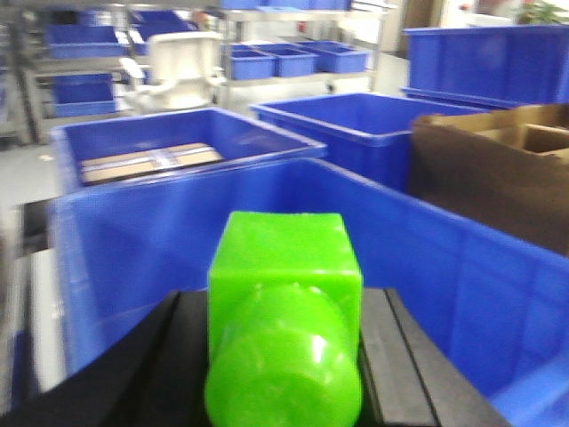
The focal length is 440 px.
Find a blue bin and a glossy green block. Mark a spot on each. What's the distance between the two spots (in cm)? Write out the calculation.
Blue bin: pixel (504, 67), depth ≈ 98.3 cm
Glossy green block: pixel (285, 276), depth ≈ 8.6 cm
Difference in the image plane ≈ 58.5 cm
Depth difference = 98.3 - 8.6 = 89.7 cm
Distance = √(difference in the image plane² + depth difference²) = √(58.5² + 89.7²) = 107.1 cm
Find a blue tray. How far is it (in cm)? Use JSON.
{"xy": [244, 140], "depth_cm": 86.1}
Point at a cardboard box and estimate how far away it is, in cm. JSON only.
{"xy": [494, 168], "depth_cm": 58.3}
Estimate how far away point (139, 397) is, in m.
0.080
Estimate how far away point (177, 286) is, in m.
0.575
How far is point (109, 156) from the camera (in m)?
0.916
